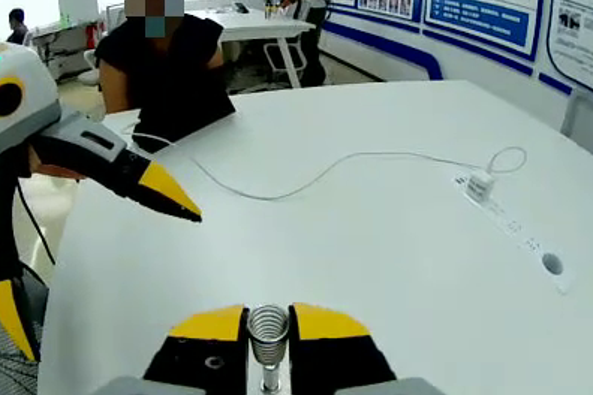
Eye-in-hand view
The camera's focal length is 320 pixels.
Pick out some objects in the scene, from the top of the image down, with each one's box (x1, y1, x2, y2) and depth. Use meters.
gray mesh chair: [105, 1, 126, 31]; 3.452 m
gray mesh chair: [264, 9, 329, 78]; 2.349 m
white charging cable: [466, 147, 527, 203]; 0.391 m
white power adapter: [466, 169, 496, 203]; 0.391 m

